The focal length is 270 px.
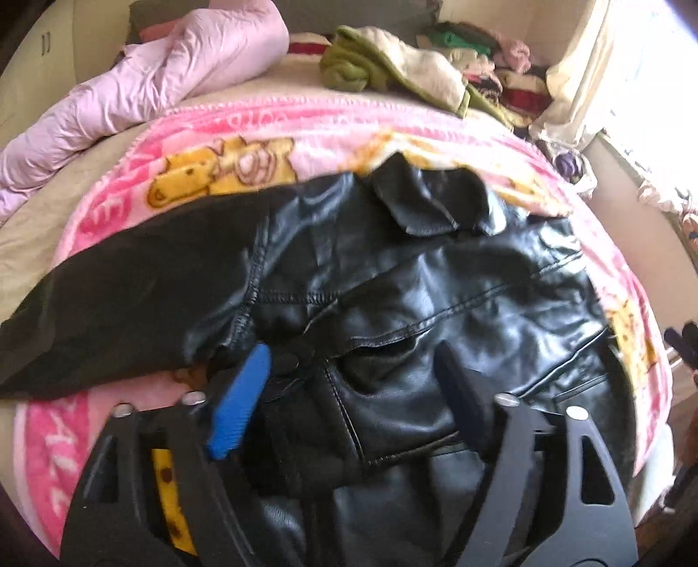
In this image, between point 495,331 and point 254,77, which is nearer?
point 495,331

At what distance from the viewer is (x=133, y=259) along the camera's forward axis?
0.179m

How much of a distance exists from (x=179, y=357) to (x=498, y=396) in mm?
174

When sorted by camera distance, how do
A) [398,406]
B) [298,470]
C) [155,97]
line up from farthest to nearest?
[155,97] → [398,406] → [298,470]

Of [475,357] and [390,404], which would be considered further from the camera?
[475,357]

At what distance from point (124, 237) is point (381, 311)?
24.8 centimetres

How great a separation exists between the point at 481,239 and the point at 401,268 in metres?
0.105

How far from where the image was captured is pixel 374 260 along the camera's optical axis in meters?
0.237

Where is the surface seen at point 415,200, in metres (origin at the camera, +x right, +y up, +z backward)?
(0.074, 0.085, -0.278)

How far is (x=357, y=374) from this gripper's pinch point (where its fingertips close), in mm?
29

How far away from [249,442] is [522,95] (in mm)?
1964

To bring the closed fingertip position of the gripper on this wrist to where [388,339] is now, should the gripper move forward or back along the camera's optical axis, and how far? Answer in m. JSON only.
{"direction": "forward", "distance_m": 0.031}

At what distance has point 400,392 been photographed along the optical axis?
0.153 m

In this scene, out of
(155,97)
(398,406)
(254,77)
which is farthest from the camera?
(254,77)

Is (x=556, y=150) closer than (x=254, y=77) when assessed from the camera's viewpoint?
No

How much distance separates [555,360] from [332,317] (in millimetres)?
214

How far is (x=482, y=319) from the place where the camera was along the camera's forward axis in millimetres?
217

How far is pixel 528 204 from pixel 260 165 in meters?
0.437

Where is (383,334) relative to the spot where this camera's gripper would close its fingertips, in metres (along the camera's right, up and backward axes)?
(0.022, 0.000, -0.033)

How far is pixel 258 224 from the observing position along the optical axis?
0.691 feet

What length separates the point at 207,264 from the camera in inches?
7.37

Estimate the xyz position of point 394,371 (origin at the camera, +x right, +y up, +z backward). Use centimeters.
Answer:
(2.9, -5.7, -15.7)

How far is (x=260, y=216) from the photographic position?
214 mm

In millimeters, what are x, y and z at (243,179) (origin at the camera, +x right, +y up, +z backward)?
(-129, 121, -296)

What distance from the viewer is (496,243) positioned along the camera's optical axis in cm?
24.2

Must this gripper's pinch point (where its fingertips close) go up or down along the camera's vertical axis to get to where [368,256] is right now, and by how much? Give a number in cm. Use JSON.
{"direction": "up", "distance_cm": 5.4}

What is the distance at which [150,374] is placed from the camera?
0.496 feet
